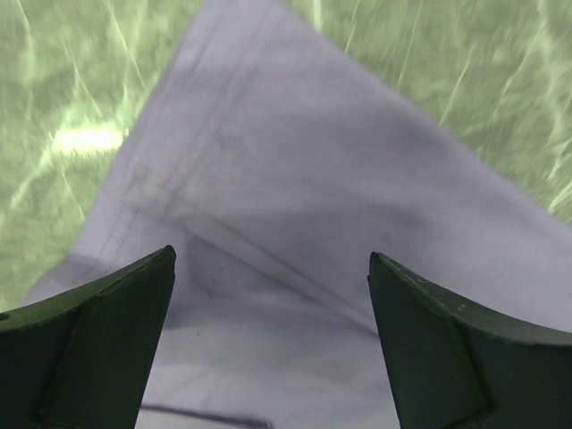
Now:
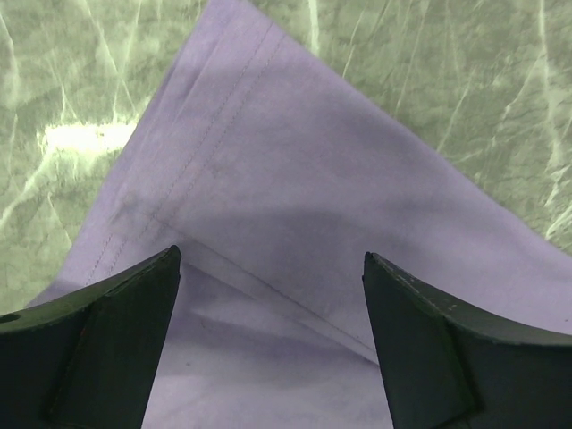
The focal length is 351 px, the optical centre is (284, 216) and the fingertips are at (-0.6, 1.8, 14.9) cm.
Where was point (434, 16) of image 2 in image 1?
out of view
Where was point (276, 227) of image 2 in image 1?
[282, 199]
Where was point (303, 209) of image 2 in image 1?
[308, 181]
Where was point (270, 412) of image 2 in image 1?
[278, 383]
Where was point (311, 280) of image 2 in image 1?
[317, 252]
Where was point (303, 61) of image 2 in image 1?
[306, 38]
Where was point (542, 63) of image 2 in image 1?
[541, 38]
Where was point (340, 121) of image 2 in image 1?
[343, 95]
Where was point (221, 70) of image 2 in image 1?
[226, 46]
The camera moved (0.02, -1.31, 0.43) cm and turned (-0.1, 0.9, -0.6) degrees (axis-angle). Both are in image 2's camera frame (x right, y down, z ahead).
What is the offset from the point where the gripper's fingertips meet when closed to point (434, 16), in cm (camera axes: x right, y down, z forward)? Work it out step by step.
Same point in image 1: out of view, so can't triangulate
Depth by eye ~ 15.5 cm
Right of the camera ~ 6.7 cm
Down from the camera ~ -9.0 cm
Offset = (right, down, depth) - fingertips = (6.7, -9.0, 15.5) - (-0.6, 1.8, 14.9) = (7.3, -10.8, 0.6) cm
Between the fingers? no
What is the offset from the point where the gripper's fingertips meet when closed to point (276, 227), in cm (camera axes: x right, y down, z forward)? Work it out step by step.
Same point in image 1: (282, 199)
Lens distortion: small
With the camera's turn undone = (282, 199) rotated by (0.1, -0.9, 0.6) degrees = (277, 198)
Disparity in y = 198 - 227 = -29 px
Pixels from centre = 198 - 216 = -18 px
Depth = (focal length * move down - pixels from centre * move ahead) / disparity = (351 * (-1.31) - (-18) * 0.43) / (-29) = (-459.81 - (-7.74)) / (-29) = -452.07 / (-29) = 15.6 cm
Right of the camera = (x - centre x) * depth / focal length = (276 - 284) * 15.6 / 351 = -0.4 cm
Down from the camera = (y - centre y) * depth / focal length = (227 - 216) * 15.6 / 351 = 0.5 cm
Offset = (right, down, depth) - fingertips = (-0.4, 0.5, 15.6) - (-0.6, 1.8, 14.9) = (0.2, -1.3, 0.7) cm
Between the fingers? maybe
